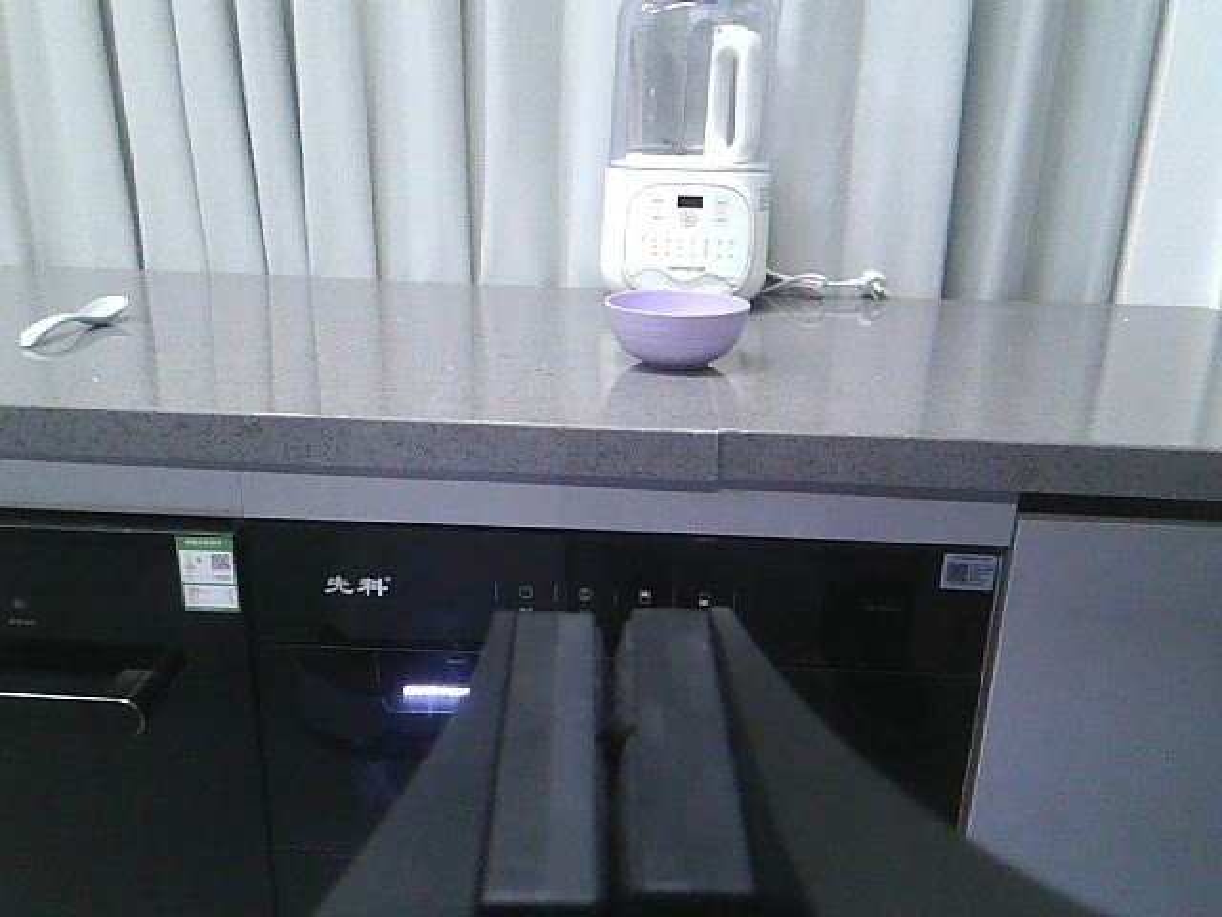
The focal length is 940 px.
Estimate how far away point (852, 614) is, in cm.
75.4
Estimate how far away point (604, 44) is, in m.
1.22
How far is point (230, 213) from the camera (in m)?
1.31
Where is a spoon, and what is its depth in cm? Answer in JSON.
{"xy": [104, 310], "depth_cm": 98.5}
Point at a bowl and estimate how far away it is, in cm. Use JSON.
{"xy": [673, 329], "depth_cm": 82.4}
